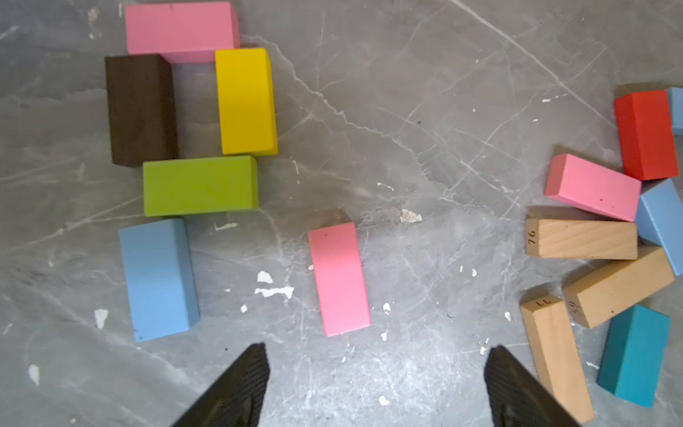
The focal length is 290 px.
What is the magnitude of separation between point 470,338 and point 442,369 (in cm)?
2.7

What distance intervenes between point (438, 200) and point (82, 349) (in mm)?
231

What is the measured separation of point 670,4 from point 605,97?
10.0 centimetres

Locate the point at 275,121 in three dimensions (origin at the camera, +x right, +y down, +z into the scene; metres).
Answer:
(-0.042, -0.057, 0.194)

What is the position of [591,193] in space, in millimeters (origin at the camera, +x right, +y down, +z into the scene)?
(170, -13, 182)

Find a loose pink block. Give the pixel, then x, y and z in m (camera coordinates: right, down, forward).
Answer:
(340,277), at (0.000, 0.035, 0.180)

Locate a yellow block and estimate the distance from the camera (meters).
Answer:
(247, 100), 0.180 meters

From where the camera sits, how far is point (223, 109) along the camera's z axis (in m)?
0.18

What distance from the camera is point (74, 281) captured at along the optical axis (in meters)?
0.19

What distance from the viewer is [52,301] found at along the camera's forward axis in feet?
0.63

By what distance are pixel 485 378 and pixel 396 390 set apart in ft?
0.37

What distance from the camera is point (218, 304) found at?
7.64 inches

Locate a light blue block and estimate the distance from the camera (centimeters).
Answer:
(158, 277), 17.9 centimeters

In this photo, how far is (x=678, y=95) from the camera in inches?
7.20

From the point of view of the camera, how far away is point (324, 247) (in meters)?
0.18

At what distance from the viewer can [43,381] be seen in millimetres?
192

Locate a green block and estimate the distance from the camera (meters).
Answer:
(199, 185), 0.180 meters

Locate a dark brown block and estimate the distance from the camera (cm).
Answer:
(140, 109), 18.0 cm

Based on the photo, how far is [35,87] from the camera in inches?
7.58
